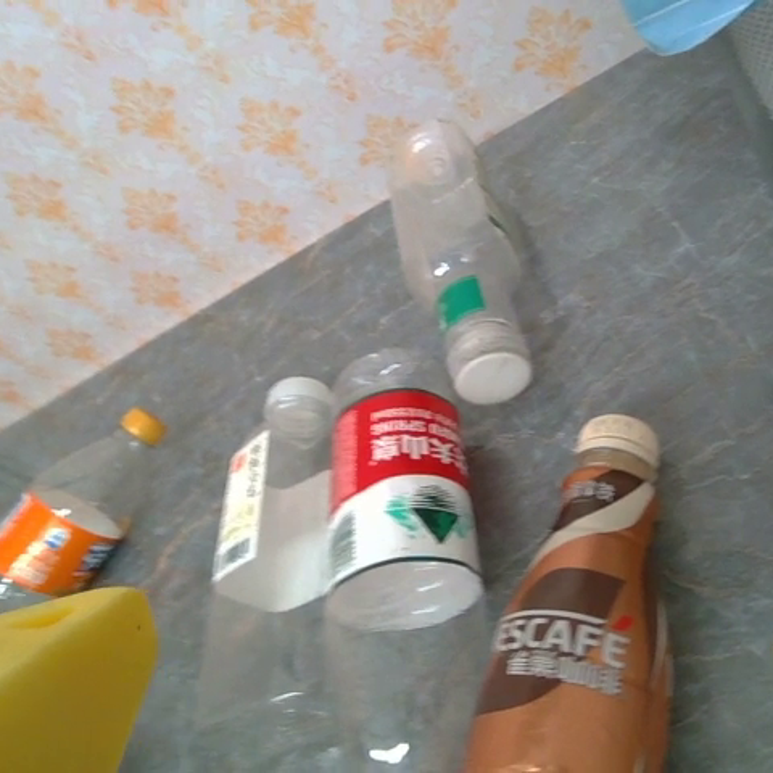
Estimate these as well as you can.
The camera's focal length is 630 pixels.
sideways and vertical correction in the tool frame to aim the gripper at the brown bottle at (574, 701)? 1.2in right, 3.5in down
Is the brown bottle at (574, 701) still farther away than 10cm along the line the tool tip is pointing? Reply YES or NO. NO
